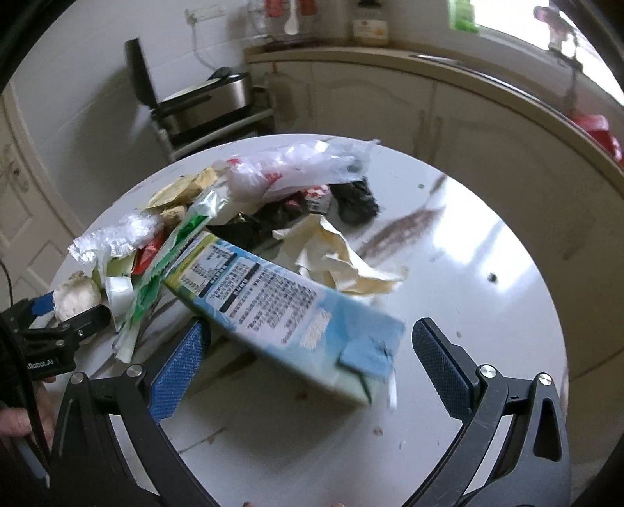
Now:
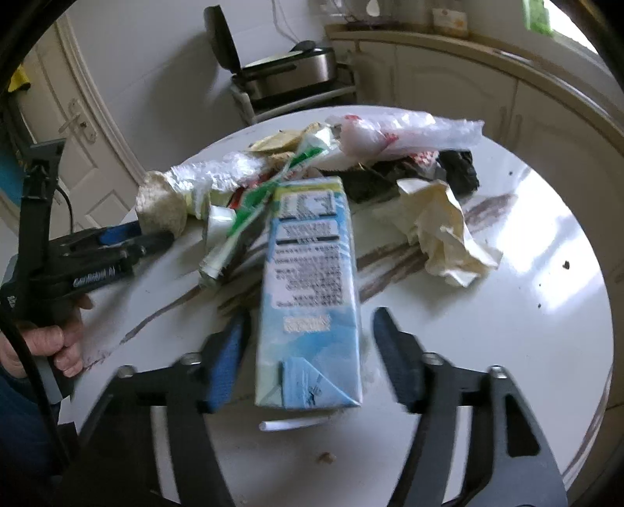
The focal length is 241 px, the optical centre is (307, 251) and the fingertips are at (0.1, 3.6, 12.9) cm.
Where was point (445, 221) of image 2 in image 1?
[326, 250]
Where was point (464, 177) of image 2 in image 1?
[358, 207]
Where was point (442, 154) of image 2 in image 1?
[331, 186]
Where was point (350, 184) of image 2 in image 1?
[234, 236]
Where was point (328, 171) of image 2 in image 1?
[212, 226]
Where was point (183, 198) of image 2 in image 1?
[88, 266]
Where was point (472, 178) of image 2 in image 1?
[369, 206]
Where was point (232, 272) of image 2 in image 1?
[140, 341]
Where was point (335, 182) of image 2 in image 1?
[212, 239]
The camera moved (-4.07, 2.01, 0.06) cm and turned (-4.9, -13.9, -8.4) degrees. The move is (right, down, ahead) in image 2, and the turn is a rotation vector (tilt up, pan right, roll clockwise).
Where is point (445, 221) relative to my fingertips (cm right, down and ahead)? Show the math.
Same point in image 1: (326, 250)
Lens distortion: too large to triangulate
Depth by eye ≈ 12.3 cm
Right of the camera ≈ 8.0 cm
Down from the camera ≈ -1.8 cm
From the fingertips = (right, down, depth) − fingertips = (8.0, -1.8, 12.3) − (0.1, 3.6, 12.9) = (7.9, -5.4, -0.6) cm
Between the fingers? no
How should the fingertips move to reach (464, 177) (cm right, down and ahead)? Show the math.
Same point in image 1: (358, 207)
Lens distortion: too large to triangulate
Depth by eye ≈ 15.2 cm
Right of the camera ≈ 12.3 cm
Down from the camera ≈ -5.8 cm
From the fingertips = (right, down, depth) − fingertips = (12.3, -5.8, 15.2) − (0.1, 3.6, 12.9) = (12.2, -9.4, 2.3) cm
Between the fingers? no
